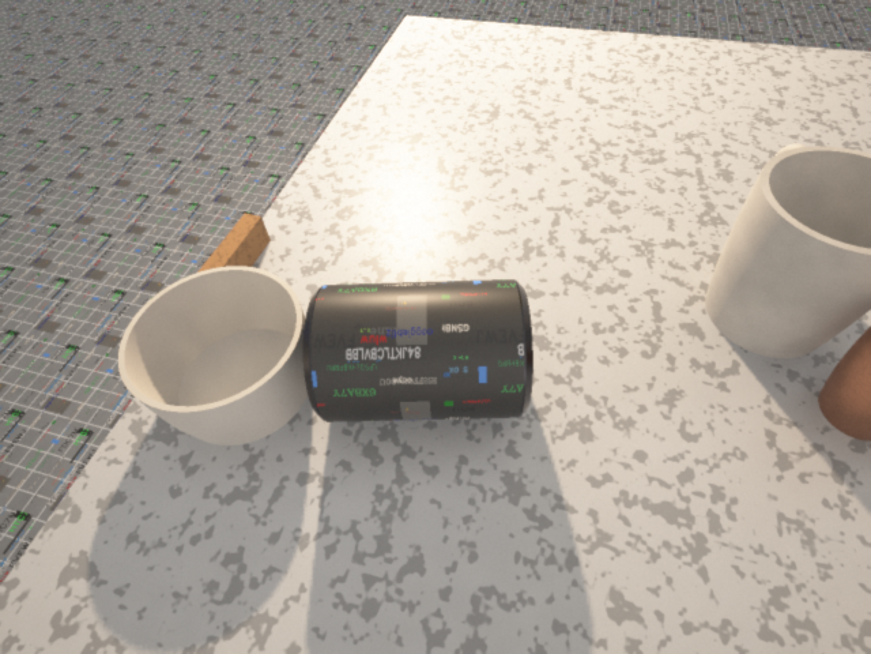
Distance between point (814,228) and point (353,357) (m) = 0.289
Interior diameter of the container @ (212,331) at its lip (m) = 0.089
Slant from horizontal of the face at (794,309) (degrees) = 86
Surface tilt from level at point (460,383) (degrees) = 60
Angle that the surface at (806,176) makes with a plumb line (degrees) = 1
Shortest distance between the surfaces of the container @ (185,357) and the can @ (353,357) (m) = 0.007
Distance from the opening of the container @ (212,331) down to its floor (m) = 0.050
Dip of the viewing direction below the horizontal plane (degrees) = 53
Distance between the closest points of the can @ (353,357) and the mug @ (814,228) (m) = 0.123
